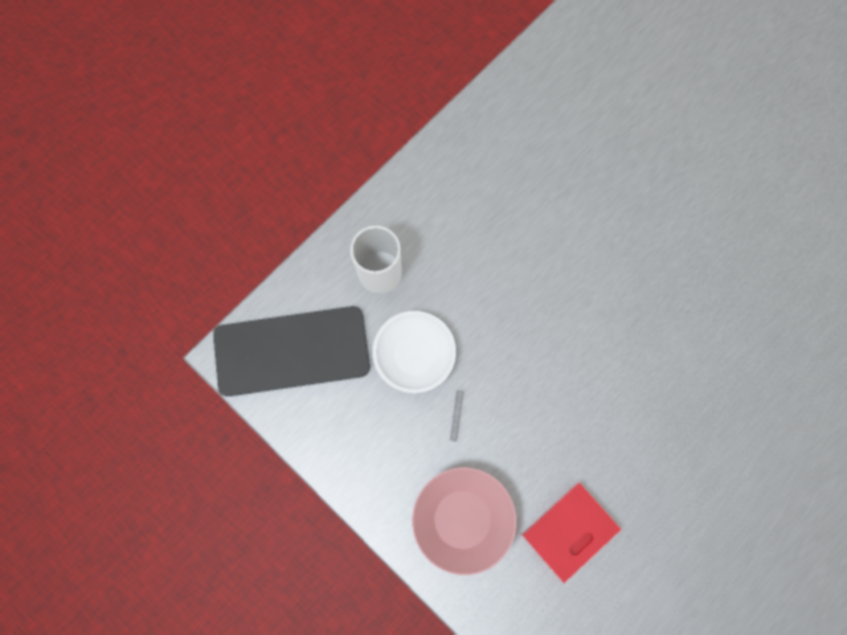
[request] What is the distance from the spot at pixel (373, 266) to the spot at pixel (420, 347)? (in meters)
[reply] 0.100
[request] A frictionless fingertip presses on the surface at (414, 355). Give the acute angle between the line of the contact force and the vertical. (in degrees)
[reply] 0
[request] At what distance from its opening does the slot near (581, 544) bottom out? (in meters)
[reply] 0.009
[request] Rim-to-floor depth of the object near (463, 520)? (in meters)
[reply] 0.027
